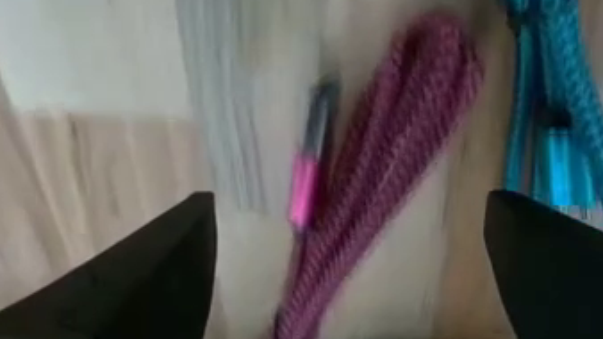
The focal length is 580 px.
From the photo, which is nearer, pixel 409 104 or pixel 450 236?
pixel 409 104

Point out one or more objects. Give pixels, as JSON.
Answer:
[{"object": "teal cable", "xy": [550, 4]}, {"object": "red cable", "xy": [375, 156]}]

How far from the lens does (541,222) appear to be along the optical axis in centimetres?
9.1

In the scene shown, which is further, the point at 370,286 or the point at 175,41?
the point at 370,286

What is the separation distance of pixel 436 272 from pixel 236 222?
5.6cm

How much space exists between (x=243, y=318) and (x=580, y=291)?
11.8cm

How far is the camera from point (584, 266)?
7.8cm

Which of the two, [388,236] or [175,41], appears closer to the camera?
[175,41]

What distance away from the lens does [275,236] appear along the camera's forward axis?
15.5 centimetres

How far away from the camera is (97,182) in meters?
0.148

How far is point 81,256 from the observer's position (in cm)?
16.7

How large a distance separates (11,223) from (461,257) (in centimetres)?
12.3

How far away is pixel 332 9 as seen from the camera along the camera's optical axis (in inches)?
4.45

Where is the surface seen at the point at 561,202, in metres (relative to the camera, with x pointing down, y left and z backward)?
(0.007, -0.059, -0.132)

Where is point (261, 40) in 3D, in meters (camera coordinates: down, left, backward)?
(-0.027, 0.008, -0.119)

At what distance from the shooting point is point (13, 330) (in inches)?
2.36

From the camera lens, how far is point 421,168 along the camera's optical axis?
12.4 centimetres
